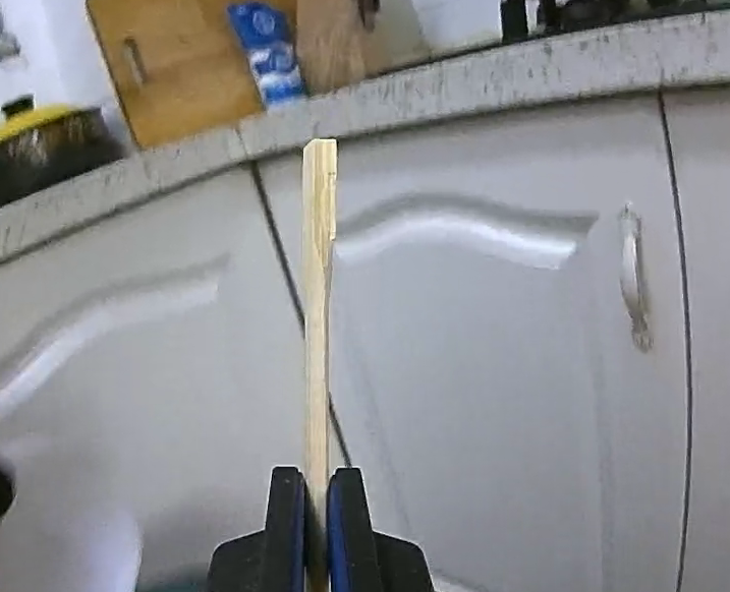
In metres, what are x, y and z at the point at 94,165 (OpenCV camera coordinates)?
(-0.403, -0.202, 0.869)

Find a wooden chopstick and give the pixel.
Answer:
(319, 299)

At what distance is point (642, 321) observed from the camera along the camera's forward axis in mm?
445

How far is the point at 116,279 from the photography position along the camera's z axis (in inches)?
22.73

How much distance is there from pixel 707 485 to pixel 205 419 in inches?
20.09

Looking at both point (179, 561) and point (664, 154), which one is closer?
point (664, 154)

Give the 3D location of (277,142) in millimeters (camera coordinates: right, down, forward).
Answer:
(-86, -155, 615)

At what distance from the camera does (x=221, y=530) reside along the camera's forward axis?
681 millimetres

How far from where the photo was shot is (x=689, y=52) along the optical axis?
327mm

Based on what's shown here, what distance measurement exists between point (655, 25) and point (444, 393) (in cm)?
41.8

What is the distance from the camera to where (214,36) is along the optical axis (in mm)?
934

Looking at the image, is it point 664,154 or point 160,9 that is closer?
point 664,154

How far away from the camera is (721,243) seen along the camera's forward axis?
0.39 m

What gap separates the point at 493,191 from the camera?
502 mm

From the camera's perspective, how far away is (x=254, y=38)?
3.084ft

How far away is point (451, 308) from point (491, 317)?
4.4cm

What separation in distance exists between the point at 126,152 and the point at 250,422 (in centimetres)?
49.0

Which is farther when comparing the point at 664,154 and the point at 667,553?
the point at 667,553
